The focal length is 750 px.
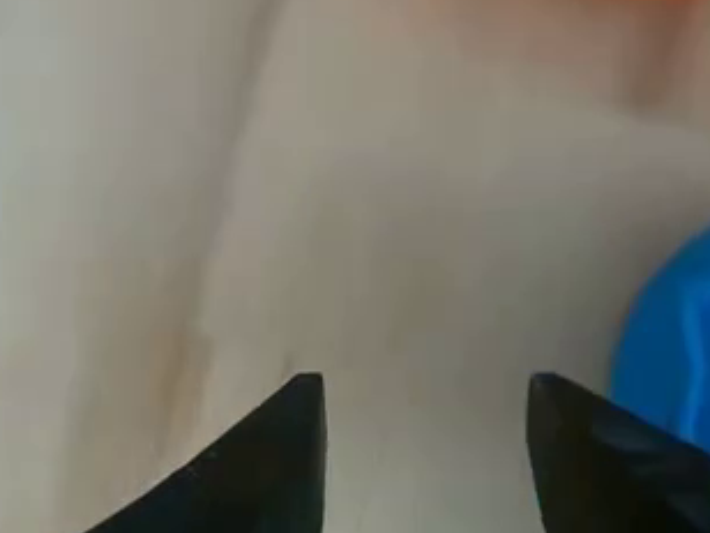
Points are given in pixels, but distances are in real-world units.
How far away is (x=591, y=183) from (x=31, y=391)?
0.401 ft

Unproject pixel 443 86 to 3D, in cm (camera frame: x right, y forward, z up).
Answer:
(1.8, 15.0, 3.6)

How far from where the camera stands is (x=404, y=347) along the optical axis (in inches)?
6.03

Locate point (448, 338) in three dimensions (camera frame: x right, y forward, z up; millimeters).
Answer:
(19, 153, -15)

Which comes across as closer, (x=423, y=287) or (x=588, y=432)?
(x=588, y=432)

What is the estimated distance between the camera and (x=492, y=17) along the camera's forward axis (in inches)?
5.88

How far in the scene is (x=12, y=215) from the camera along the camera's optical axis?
15.1 centimetres

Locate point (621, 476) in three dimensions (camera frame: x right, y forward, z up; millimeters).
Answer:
(27, 75, -21)

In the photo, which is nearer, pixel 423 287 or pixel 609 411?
pixel 609 411

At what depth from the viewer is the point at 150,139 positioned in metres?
0.15

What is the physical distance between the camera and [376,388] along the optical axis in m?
0.15

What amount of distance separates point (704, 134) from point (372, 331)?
7.9 cm

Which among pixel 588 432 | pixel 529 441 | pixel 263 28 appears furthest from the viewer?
pixel 263 28

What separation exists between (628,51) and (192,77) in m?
0.09

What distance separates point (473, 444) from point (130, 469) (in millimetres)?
71

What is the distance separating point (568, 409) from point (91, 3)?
12.0cm

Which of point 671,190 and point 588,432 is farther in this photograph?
point 671,190

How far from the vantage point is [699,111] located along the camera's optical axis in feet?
0.49

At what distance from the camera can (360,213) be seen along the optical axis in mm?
152

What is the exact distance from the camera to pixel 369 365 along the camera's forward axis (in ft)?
0.50

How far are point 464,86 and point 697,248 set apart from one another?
0.184 feet

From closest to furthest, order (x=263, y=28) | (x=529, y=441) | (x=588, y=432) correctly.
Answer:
(x=588, y=432) < (x=529, y=441) < (x=263, y=28)

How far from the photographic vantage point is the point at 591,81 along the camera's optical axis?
0.15 m
